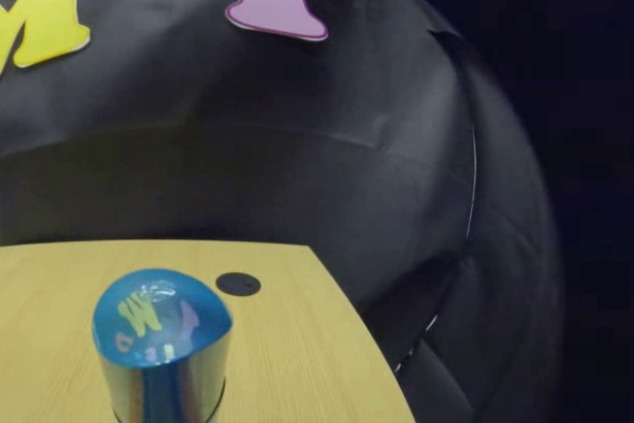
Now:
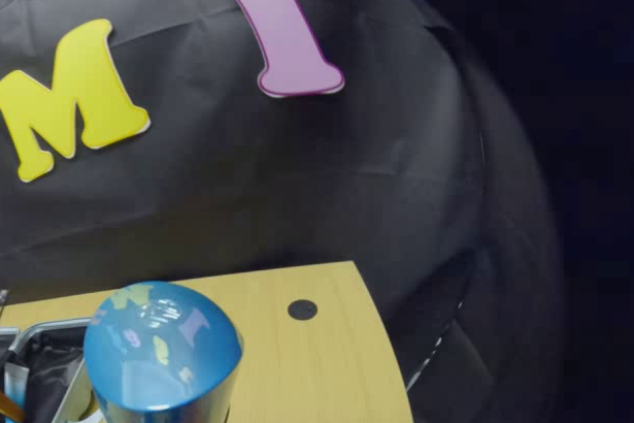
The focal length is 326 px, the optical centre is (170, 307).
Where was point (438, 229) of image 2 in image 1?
[419, 215]
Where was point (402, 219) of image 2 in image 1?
[378, 193]
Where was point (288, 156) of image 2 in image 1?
[246, 90]
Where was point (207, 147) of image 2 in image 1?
[150, 69]
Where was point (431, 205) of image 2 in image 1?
[414, 184]
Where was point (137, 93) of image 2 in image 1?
[88, 13]
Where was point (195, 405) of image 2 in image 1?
on the gripper
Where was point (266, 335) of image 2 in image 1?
hidden
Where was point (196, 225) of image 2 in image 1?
[112, 164]
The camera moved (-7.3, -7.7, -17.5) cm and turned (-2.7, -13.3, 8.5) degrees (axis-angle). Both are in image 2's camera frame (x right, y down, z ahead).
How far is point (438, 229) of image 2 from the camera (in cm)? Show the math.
In image 1: (419, 215)
Lens distortion: too large to triangulate
Depth by eye ≈ 46.1 cm
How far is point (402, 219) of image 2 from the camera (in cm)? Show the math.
In image 1: (378, 193)
Lens distortion: too large to triangulate
Depth by eye ≈ 48.0 cm
